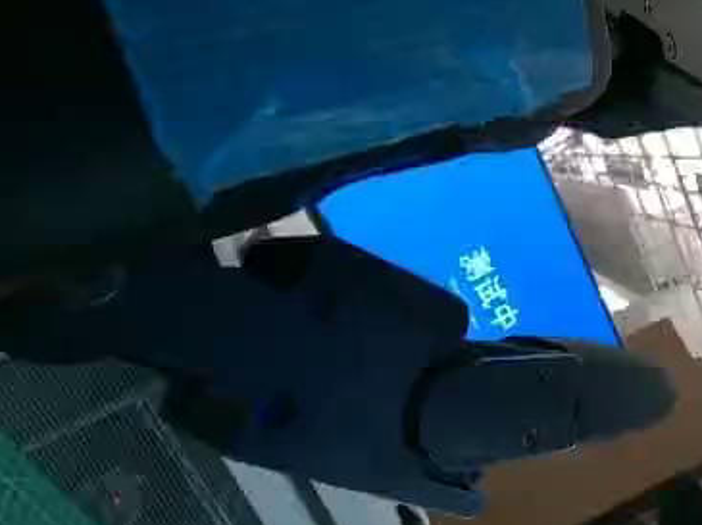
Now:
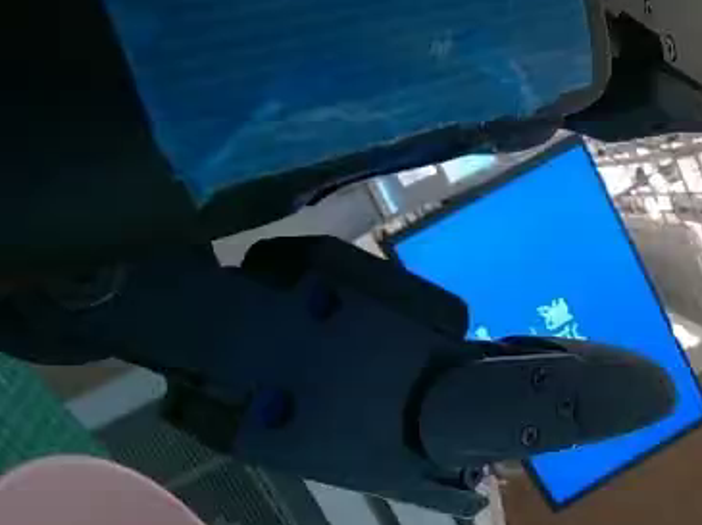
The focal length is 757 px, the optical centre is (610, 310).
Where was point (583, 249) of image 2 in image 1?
[507, 198]
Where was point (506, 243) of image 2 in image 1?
[426, 188]
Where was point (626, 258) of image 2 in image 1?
[551, 210]
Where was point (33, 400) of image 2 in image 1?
out of view
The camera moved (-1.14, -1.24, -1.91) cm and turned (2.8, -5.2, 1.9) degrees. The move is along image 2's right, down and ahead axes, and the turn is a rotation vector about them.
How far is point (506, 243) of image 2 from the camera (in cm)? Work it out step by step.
In image 1: (426, 188)
Lens distortion: small
Corrected for the turn = (426, 188) rotated by (-2.8, 5.2, -1.9) degrees = (495, 232)
Parallax in x = 495 - 506 = -11 px
Pixels from centre = 495 - 610 = -115 px
Depth = (focal length * move right - pixels from centre * move ahead) / parallax = (757 * (-1.14) - (-115) * (-1.91)) / (-11) = (-862.98 - 219.65) / (-11) = -1082.63 / (-11) = 98.4 cm
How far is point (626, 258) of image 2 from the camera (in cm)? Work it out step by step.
In image 1: (551, 210)
Lens distortion: small
Corrected for the turn = (551, 210) rotated by (-2.8, 5.2, -1.9) degrees = (617, 249)
Parallax in x = 617 - 626 = -9 px, too small to triangulate
Depth by eye: about 104.7 cm
